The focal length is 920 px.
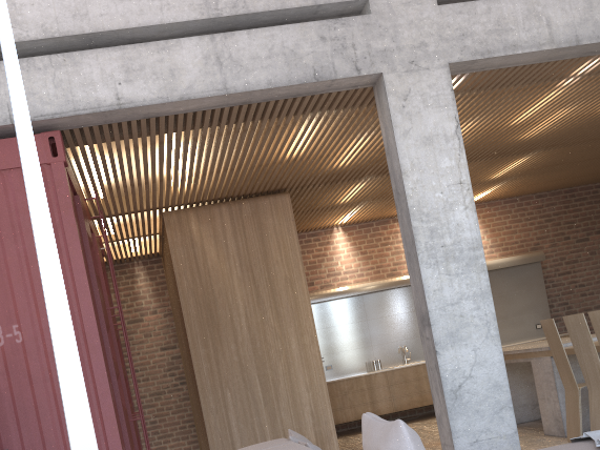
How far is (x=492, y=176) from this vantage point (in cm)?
1308

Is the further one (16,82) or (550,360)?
(550,360)

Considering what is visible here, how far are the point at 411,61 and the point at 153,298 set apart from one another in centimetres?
819

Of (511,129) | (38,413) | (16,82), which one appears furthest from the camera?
(511,129)

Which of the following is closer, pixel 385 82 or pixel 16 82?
pixel 16 82

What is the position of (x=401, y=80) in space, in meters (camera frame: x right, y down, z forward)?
(0.77, -1.07, 7.24)

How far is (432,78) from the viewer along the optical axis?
728cm

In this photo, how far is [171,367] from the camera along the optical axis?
1432 centimetres

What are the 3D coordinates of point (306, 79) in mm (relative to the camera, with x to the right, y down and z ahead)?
(52, -1055, 7125)

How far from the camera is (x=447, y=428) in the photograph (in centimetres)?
692

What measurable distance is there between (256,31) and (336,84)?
0.71m

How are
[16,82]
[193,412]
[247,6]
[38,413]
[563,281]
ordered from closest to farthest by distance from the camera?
[16,82]
[38,413]
[247,6]
[193,412]
[563,281]

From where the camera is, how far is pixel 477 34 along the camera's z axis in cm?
739

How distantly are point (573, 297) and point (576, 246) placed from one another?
863 mm

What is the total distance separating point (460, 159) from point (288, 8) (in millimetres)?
1694

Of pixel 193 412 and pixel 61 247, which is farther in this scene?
pixel 193 412

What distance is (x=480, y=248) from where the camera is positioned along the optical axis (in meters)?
7.11

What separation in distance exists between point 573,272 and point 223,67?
10.2 meters

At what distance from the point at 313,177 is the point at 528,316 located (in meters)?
5.88

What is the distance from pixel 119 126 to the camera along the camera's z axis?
25.4 ft

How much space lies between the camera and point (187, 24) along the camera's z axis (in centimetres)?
714

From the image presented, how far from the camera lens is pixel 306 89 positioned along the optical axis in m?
7.29

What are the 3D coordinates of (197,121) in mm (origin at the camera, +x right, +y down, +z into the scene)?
(-809, -795, 7572)
